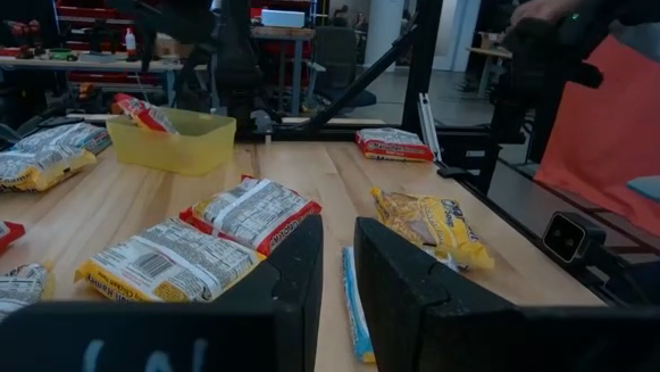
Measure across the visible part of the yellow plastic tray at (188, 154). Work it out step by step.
Physical span ~ 19.4 cm
Opposite edges: (108, 130), (231, 150)
Span in the image = sqrt((231 - 108)**2 + (150 - 130)**2) = 125 px
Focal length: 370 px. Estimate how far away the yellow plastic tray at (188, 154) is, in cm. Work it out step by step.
Distance from the camera = focal length * physical span / span in the image = 370 * 19.4 / 125 = 57.4 cm
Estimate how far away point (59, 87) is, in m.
2.733
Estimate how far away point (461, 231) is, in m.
0.404
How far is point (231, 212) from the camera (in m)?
0.415
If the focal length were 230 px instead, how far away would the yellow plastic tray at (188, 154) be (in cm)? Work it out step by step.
Distance from the camera = focal length * physical span / span in the image = 230 * 19.4 / 125 = 35.7 cm
